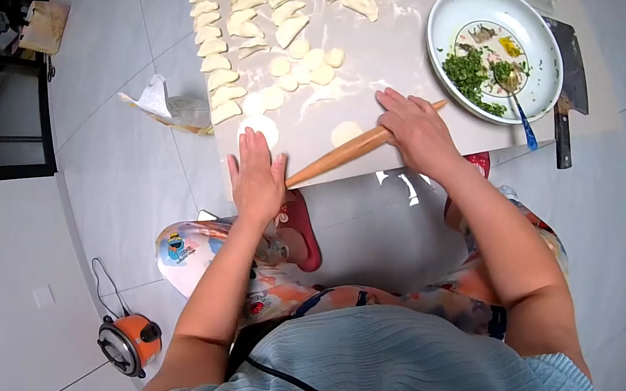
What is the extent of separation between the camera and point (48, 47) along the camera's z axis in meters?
0.970

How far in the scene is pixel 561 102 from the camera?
38.6cm

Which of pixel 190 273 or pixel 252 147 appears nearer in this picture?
pixel 190 273

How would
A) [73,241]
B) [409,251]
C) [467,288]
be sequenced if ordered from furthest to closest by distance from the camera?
[73,241]
[409,251]
[467,288]

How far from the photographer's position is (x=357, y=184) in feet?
2.806

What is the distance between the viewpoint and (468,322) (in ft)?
1.291

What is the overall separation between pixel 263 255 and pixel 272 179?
208 mm

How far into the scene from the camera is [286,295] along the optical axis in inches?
20.68

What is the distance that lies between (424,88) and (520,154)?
494 mm

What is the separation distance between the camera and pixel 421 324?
303 mm

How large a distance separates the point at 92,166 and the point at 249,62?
3.421ft

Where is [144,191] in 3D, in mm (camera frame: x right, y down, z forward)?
(-628, -19, 1014)

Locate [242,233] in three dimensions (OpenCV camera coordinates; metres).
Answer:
(-0.104, 0.055, 0.436)

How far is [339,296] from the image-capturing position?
1.545 ft

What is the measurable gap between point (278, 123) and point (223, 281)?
27.9 centimetres

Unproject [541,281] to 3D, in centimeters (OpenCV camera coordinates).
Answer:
(26.0, 9.2, 26.1)

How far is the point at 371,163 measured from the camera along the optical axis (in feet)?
1.570

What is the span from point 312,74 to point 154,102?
414mm

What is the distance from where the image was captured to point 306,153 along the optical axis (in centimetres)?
51.4

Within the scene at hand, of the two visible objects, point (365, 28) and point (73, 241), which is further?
point (73, 241)

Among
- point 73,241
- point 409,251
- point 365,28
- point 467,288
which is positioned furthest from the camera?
point 73,241

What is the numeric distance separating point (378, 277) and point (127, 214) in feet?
3.197

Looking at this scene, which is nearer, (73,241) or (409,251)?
(409,251)
